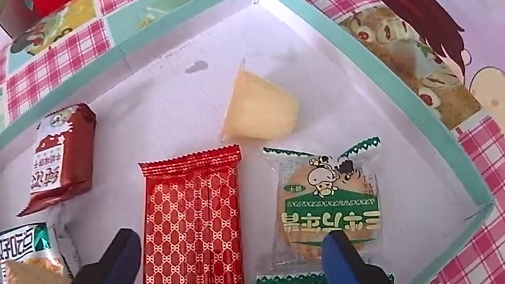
Poking the cookie pack at (319, 198) so it drifts toward the patterned packet at (194, 250): left or right side, as the camera sees it?
Right
If the tray at (420, 115) must leave the photo by the nearest side, which way does it travel, right or left?
Right
From the camera's viewpoint, would 'go left of the patterned packet at (194, 250)' be a good hint for finding the cookie pack at (319, 198)?
No
Reading the image from its top edge downward, does the jelly cup at (259, 110) come before the cookie pack at (319, 198)?
Yes
